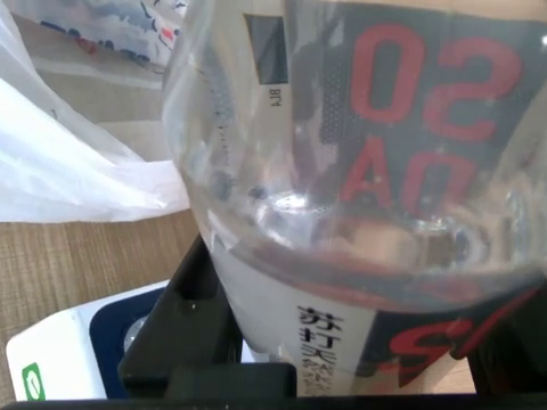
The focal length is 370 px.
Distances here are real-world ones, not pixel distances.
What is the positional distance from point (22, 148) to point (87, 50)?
0.491ft

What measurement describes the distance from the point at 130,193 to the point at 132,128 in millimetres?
120

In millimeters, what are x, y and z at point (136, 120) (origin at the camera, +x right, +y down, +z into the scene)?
(-105, -66, 296)

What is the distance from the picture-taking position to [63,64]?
0.271 metres

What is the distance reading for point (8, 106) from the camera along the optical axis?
155 mm

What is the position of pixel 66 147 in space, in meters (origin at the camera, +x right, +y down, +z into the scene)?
(-0.092, -0.026, 0.174)

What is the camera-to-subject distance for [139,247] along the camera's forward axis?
254 millimetres

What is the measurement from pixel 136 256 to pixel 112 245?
0.053 feet

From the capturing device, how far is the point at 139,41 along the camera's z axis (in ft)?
1.034

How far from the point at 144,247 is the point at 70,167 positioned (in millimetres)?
90

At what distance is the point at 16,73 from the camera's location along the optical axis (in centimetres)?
15.6

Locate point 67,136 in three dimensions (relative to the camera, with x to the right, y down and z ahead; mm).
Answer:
(-89, -30, 171)

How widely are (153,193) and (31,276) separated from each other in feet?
0.265

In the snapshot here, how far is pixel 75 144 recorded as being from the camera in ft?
0.572

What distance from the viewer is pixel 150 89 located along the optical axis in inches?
12.59

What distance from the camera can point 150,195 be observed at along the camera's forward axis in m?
0.191

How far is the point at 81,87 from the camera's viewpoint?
0.906 ft

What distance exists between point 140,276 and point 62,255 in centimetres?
4.6
